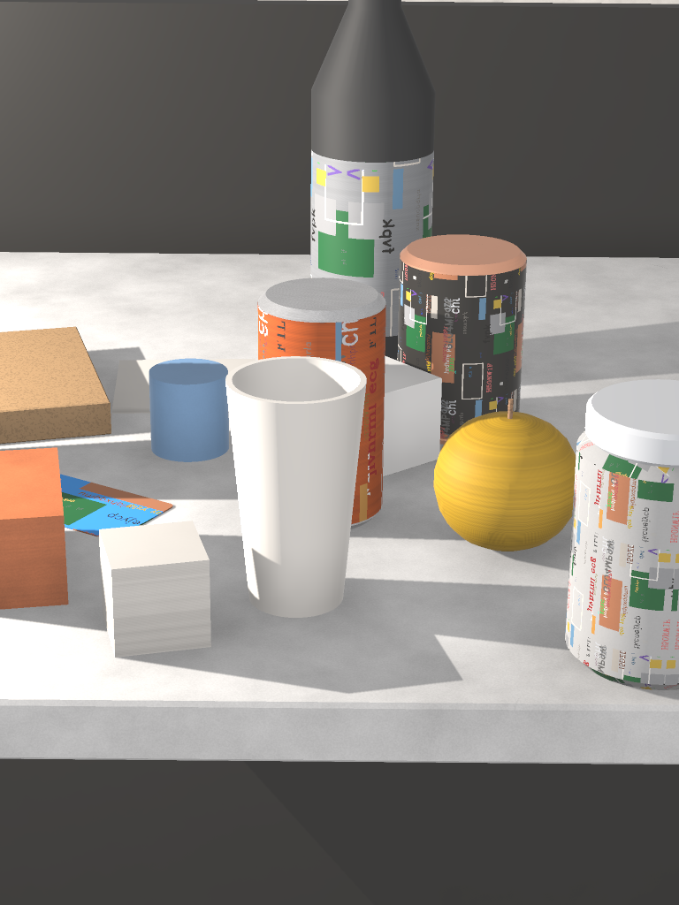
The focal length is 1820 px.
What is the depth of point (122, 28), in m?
1.384
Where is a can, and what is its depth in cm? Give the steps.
Pixel: (464, 322)
Edge pixels: (398, 337), (521, 341)
Apparent span = sqrt((521 - 398)^2 + (341 - 337)^2) = 123 px
True span: about 7.2 cm
Depth = focal length * true span / apparent span = 1820 * 7.2 / 123 = 106.5 cm
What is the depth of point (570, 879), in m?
1.672
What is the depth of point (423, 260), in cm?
104.1
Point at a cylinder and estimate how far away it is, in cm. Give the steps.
Pixel: (188, 410)
Edge pixels: (187, 359), (190, 461)
Apparent span = sqrt((190 - 187)^2 + (461 - 359)^2) = 102 px
True span: about 6.2 cm
Depth = focal length * true span / apparent span = 1820 * 6.2 / 102 = 110.6 cm
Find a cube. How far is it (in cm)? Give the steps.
Pixel: (155, 589)
Edge pixels: (150, 525), (162, 651)
Apparent span = sqrt((162 - 150)^2 + (651 - 525)^2) = 127 px
True span: about 6.0 cm
Depth = focal length * true span / apparent span = 1820 * 6.0 / 127 = 86.0 cm
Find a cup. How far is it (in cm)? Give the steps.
Pixel: (295, 477)
Edge pixels: (296, 356), (296, 617)
Apparent span = 617 - 356 = 261 px
True span: about 12.5 cm
Depth = focal length * true span / apparent span = 1820 * 12.5 / 261 = 87.2 cm
